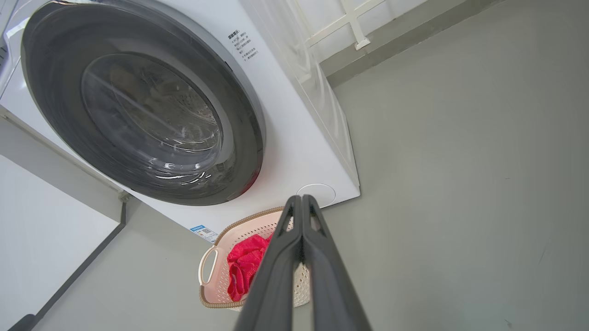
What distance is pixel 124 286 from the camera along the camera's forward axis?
105.4 cm

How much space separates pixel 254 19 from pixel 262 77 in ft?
0.28

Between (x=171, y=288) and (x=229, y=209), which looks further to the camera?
(x=171, y=288)

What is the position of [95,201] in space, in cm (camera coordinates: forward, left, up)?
(162.2, 143.8, -26.8)

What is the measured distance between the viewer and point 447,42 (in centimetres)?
83.8

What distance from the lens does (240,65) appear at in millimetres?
377

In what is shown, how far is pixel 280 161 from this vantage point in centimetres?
51.9

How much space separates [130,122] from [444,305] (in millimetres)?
723

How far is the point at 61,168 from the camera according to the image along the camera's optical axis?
5.303 feet

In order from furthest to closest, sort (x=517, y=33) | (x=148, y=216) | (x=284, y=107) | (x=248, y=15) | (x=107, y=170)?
(x=148, y=216)
(x=517, y=33)
(x=107, y=170)
(x=284, y=107)
(x=248, y=15)

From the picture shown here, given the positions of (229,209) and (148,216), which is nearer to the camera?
(229,209)

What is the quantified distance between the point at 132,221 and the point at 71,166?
2.232ft

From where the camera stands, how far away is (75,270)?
1549 millimetres

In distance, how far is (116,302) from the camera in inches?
39.43

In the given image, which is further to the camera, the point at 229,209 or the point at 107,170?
the point at 229,209

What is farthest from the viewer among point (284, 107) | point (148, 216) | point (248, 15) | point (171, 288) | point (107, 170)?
point (148, 216)

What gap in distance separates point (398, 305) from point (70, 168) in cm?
226.1

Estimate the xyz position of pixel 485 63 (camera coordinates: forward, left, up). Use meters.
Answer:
(0.655, -0.576, 0.303)

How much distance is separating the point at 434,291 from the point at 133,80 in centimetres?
66.8

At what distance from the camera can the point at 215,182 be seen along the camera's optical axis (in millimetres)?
534

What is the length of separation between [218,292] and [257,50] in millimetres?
548

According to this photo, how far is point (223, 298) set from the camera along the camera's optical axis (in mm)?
552

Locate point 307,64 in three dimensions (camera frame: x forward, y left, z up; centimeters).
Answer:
(59.0, -3.8, 26.1)
